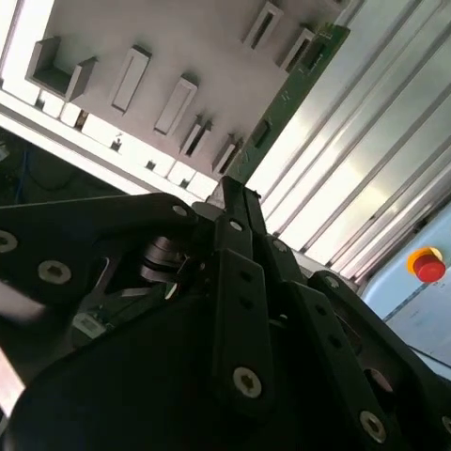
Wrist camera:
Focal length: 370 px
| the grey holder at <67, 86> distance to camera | 317 millimeters |
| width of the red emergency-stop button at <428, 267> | 30 millimeters |
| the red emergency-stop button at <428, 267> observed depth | 380 millimeters |
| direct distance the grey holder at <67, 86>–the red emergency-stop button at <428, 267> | 389 millimeters |
